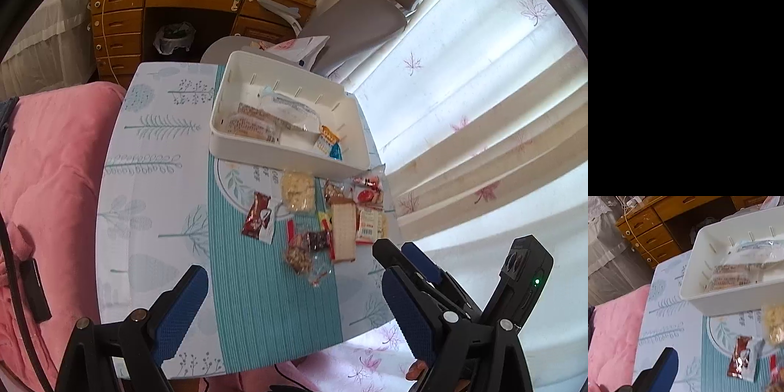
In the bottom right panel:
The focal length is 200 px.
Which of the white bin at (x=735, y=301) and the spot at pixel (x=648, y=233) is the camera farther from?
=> The spot at pixel (x=648, y=233).
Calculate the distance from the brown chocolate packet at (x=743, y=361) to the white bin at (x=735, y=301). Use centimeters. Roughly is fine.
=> 12 cm.
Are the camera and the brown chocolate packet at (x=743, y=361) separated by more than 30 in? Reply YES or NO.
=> NO.
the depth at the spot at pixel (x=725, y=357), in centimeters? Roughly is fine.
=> 37 cm.
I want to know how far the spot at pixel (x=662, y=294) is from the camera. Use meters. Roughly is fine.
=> 0.60 m.
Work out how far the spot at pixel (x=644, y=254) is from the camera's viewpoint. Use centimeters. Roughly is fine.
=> 157 cm.
